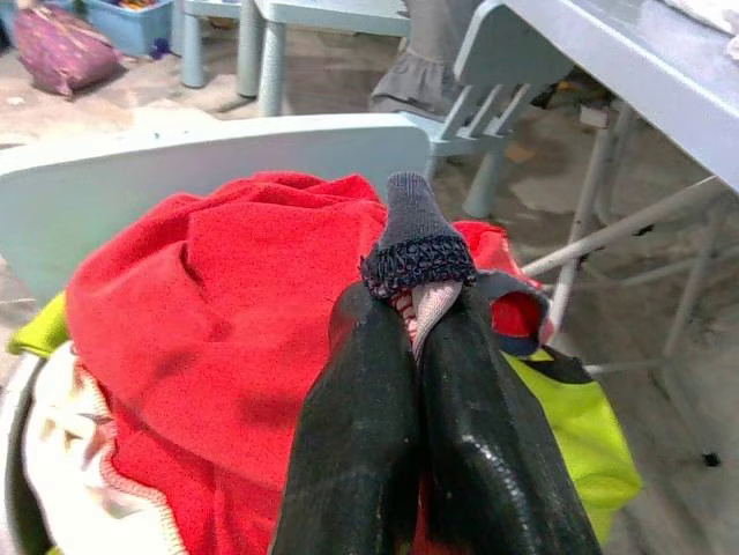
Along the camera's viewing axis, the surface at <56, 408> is 22 centimeters out.
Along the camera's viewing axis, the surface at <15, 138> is 113 centimeters out.
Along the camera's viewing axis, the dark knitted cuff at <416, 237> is 8 centimeters out.
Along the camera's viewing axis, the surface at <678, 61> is 44 centimeters out.
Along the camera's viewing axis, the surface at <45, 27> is 122 centimeters out.
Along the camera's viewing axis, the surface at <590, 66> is 50 centimeters out.
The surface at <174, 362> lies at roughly 20 centimeters from the camera.
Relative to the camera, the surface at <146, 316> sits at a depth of 21 centimeters.
